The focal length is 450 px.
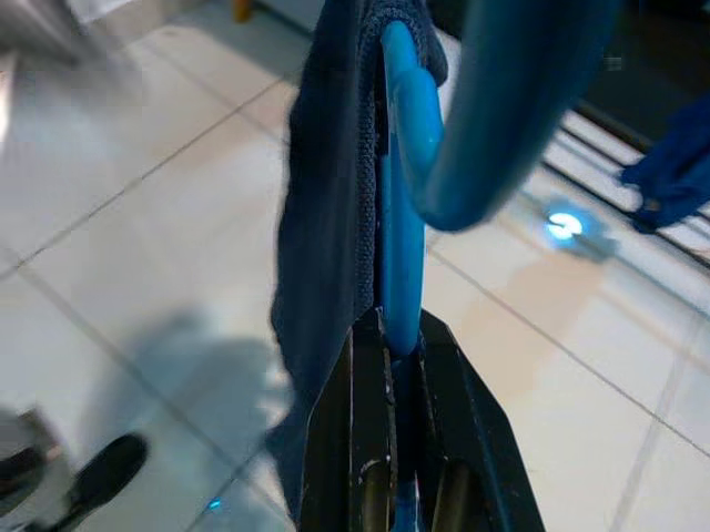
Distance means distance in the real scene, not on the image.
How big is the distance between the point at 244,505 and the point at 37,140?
2.698 ft

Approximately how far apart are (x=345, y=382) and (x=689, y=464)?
97.1cm

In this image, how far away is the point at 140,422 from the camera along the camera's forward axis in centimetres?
72.4

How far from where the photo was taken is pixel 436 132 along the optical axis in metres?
0.07

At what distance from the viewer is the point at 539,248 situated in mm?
931

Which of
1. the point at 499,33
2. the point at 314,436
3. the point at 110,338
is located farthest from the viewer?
the point at 110,338

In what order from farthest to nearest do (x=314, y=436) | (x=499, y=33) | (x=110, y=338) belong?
(x=110, y=338) → (x=314, y=436) → (x=499, y=33)

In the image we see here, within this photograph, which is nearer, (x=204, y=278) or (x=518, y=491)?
(x=518, y=491)

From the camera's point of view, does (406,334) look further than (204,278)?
No

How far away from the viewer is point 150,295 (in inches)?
32.30

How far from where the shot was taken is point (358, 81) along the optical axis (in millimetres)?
105

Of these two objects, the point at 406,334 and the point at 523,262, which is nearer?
the point at 406,334

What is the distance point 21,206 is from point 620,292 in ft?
3.91

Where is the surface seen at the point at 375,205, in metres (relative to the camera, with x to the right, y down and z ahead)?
(0.004, -0.011, 0.102)

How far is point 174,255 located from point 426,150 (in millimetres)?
869

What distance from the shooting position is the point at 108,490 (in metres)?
0.65

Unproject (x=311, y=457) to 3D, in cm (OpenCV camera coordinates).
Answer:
(-0.7, 3.1, 6.8)

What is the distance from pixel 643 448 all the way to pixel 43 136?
51.11 inches

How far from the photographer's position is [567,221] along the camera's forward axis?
3.184 ft

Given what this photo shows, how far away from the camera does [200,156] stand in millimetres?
945

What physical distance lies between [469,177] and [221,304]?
824 mm

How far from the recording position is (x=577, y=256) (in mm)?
934

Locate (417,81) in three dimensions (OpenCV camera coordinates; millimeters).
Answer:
(10, -30, 76)
